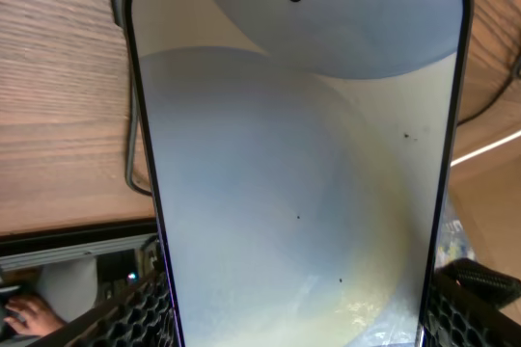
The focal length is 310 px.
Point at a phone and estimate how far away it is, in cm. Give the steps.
Pixel: (297, 90)
Endpoints: (150, 173), (447, 173)
Size in pixels = 447 - 150 = 297 px
Real size: about 7.7 cm
Distance from the camera = focal length * real size / size in pixels = 310 * 7.7 / 297 = 8.0 cm
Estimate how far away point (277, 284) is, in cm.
8.9
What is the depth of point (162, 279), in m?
0.08
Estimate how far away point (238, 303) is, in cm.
9.1
